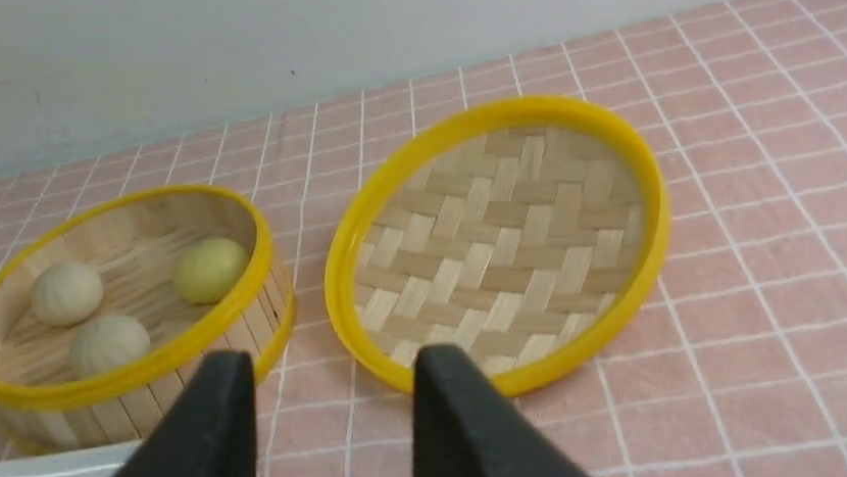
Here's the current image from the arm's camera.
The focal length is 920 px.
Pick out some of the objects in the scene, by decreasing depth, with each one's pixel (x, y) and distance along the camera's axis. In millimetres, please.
- light green bun: [203, 273], 631 mm
- woven bamboo steamer lid: [524, 235], 600 mm

